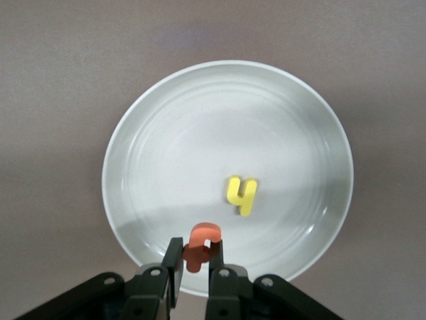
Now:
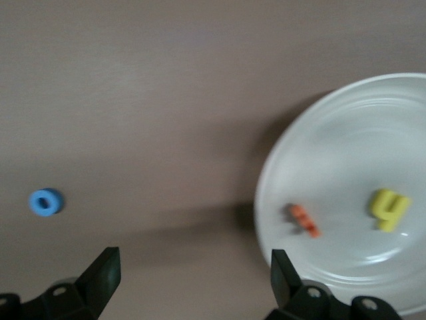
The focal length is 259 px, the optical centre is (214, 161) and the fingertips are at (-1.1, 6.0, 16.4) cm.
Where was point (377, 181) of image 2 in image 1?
[227, 168]
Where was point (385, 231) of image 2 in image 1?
[243, 215]
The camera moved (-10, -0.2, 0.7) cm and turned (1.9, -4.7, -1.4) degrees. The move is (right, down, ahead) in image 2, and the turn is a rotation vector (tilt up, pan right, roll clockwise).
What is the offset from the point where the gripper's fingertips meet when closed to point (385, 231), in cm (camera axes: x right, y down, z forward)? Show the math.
Same point in image 1: (243, 215)
Lens distortion: small
Without the rotation = (243, 215) rotated by (-1.9, 4.7, 1.4) degrees = (264, 226)
Disparity in x = 264 - 385 = -121 px
Pixels from centre = 264 - 214 = 50 px
Depth = (focal length · move right - pixels from centre · move ahead) / disparity = (259 · (-10) - 50 · 0.7) / (-121) = (-2590 - 35) / (-121) = -2625 / (-121) = 21.7 cm
Right of the camera ≈ 14.5 cm
Down from the camera ≈ 5.9 cm
From the fingertips = (right, down, depth) - fingertips = (14.5, 5.9, 21.7) - (-1.1, 6.0, 16.4) = (15.6, -0.1, 5.3) cm
Between the fingers? no
